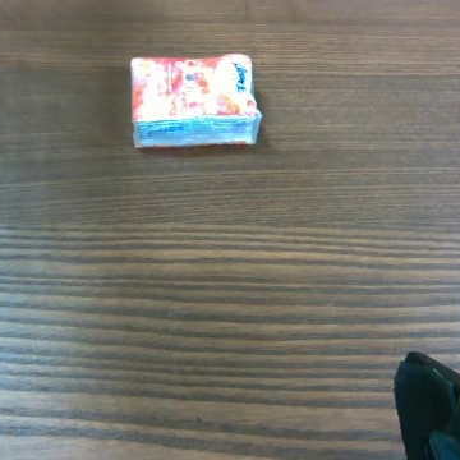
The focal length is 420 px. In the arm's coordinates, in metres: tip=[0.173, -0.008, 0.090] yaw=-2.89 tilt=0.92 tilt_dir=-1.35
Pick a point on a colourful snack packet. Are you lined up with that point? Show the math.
Colourful snack packet: pixel (193, 93)
Spot straight below the gripper: (173, 407)
Error right in the image ≈ 0.007 m
Error up in the image ≈ 0.164 m
Image right, in the arm's axes = (cos(yaw), sin(yaw)) = (cos(-2.89), sin(-2.89)) = (-0.969, -0.249)
Image up, in the arm's axes = (-sin(yaw), cos(yaw)) = (0.249, -0.969)
Move = error right × image right + error up × image up = 0.007 × (-0.969, -0.249) + 0.164 × (0.249, -0.969) = (0.034, -0.161) m
Goal = tip + move = (0.173, -0.008) + (0.034, -0.161) = (0.207, -0.169) m
Length of the move = √(0.034² + (-0.161)²) = 0.165 m
Lined up (within 0.02 m)? 0.165 ≥ 0.02, so no
